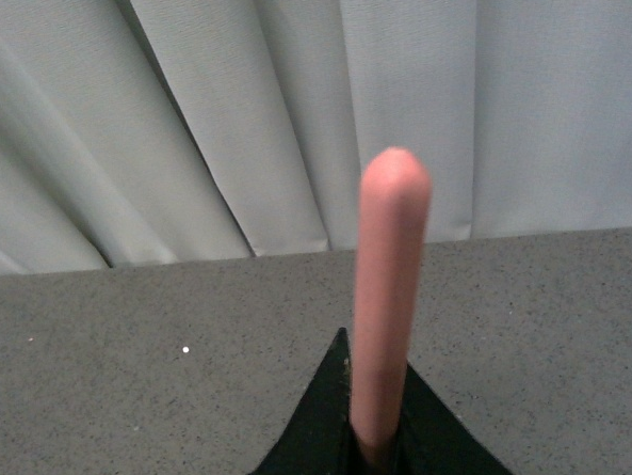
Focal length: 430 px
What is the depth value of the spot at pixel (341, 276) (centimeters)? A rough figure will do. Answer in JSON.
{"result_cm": 42}

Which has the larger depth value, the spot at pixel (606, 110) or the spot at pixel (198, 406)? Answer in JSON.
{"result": "spot at pixel (198, 406)"}

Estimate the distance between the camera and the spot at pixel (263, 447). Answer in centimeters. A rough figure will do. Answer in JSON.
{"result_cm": 32}

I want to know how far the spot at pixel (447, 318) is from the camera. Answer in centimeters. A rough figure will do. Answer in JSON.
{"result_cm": 36}

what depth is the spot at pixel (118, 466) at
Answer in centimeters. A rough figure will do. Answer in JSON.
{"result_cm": 34}

